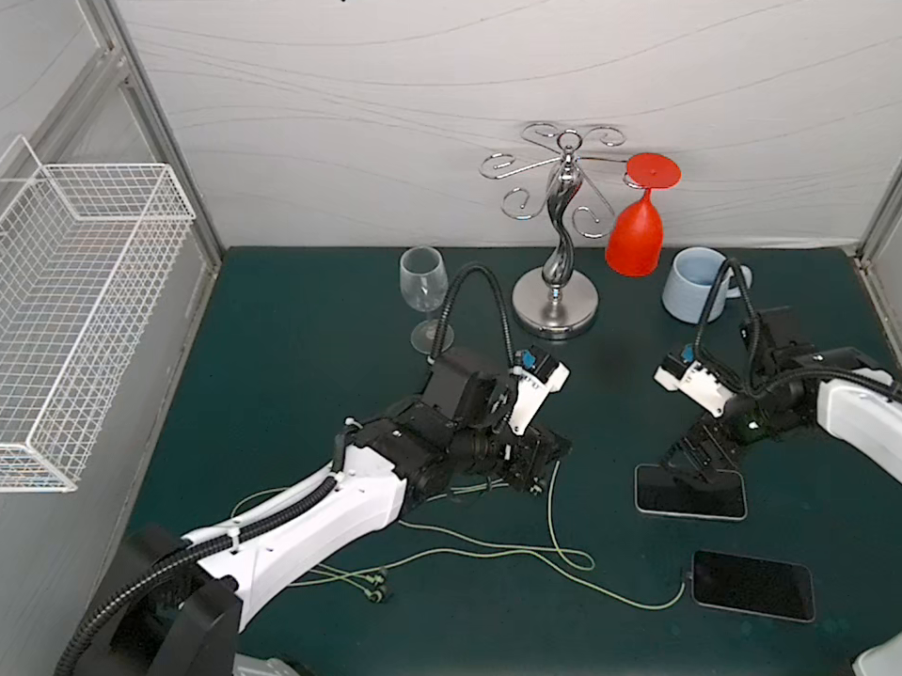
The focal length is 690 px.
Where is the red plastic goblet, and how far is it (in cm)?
(634, 247), 99.8 cm
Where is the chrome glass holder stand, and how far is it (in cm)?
(560, 300), 115.2 cm
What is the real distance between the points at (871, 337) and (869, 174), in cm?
27.2
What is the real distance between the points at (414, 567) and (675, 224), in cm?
70.9
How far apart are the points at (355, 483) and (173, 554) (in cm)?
14.9
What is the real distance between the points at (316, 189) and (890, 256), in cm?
101.6
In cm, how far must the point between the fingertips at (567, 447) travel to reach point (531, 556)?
17.4
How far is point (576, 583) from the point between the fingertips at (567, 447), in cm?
19.1
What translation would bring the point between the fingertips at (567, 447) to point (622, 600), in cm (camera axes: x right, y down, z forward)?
7.0, 19.7, 3.5
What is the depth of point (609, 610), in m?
0.855
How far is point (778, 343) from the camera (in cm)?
74.0
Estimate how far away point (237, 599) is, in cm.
43.1
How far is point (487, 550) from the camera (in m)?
0.892
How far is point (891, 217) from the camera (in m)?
1.187
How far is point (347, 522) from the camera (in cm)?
54.2
